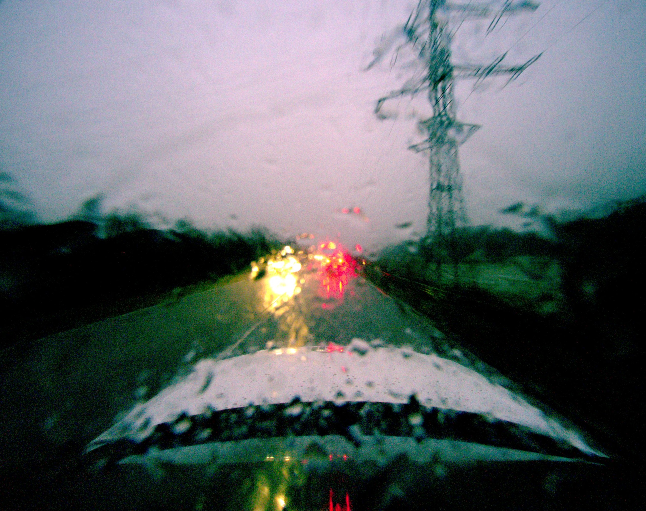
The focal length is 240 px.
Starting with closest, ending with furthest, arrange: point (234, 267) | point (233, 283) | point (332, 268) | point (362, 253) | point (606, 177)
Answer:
point (606, 177) < point (233, 283) < point (332, 268) < point (234, 267) < point (362, 253)

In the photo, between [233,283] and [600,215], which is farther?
[233,283]

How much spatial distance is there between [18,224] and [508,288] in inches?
600

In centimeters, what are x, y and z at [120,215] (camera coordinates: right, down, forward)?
(-1277, -233, 1486)

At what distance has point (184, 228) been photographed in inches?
694

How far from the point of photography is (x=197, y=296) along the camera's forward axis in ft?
31.5

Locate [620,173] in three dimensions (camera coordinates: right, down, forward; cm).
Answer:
(489, -132, 404)

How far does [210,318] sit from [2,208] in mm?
12372

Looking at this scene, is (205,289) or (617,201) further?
(205,289)

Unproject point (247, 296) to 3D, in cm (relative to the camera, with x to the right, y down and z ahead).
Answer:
(-310, 162, 938)

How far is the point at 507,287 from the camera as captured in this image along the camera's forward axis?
426cm

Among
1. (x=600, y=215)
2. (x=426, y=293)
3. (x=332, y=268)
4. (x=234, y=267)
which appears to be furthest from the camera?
(x=234, y=267)

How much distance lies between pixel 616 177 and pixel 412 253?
6565mm

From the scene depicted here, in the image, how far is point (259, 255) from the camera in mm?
36699

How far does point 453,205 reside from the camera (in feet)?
82.8

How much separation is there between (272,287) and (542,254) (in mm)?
10023

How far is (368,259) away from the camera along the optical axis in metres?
22.1

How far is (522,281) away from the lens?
17.0 ft

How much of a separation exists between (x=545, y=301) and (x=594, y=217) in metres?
1.83

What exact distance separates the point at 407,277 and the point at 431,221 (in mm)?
17252

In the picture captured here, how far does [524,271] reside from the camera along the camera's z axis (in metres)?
5.20

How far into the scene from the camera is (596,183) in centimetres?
457

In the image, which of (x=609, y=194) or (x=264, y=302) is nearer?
(x=609, y=194)
